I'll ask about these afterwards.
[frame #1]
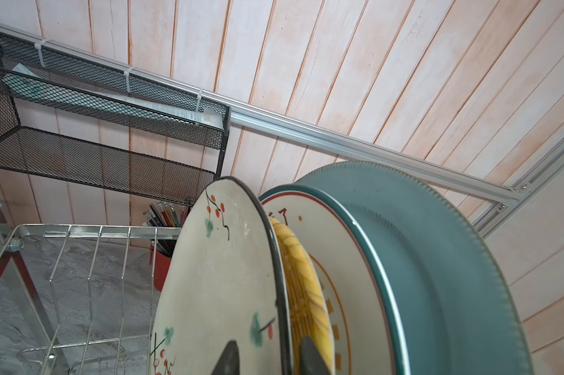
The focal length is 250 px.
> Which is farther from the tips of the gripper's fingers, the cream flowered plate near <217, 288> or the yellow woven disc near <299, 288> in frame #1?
The cream flowered plate.
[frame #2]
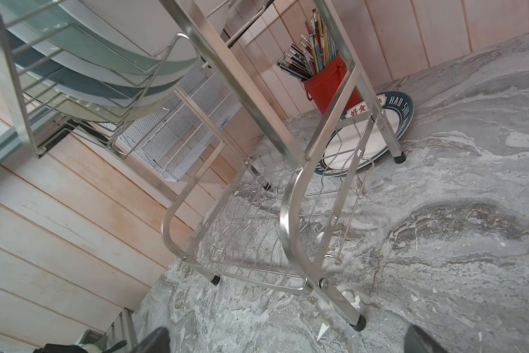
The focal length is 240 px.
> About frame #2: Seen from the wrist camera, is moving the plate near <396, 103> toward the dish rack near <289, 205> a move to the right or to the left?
Left.
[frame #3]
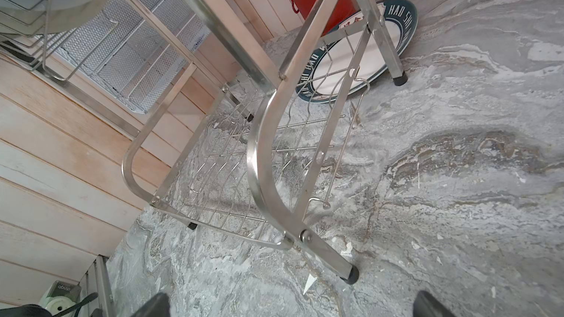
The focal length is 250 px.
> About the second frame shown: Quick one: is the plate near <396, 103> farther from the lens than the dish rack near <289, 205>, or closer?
Farther.
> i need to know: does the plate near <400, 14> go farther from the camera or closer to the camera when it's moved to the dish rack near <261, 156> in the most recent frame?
Closer.
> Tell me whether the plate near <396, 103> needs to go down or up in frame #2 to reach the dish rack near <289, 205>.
Down.
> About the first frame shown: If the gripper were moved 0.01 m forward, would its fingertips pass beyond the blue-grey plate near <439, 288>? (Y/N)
N.
